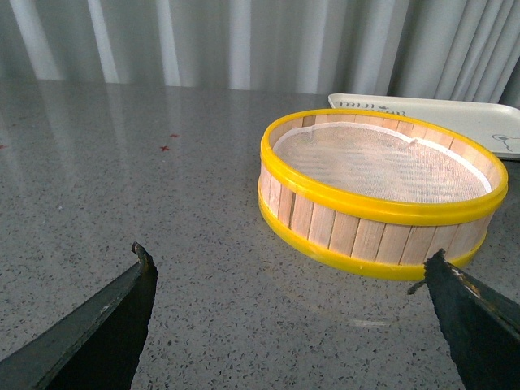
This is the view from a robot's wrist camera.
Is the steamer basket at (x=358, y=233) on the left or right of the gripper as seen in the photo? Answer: right
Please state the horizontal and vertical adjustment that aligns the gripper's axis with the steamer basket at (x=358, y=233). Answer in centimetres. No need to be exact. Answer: 6 centimetres right, then 7 centimetres down
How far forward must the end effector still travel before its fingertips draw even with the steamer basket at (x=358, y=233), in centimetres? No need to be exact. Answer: 12 centimetres
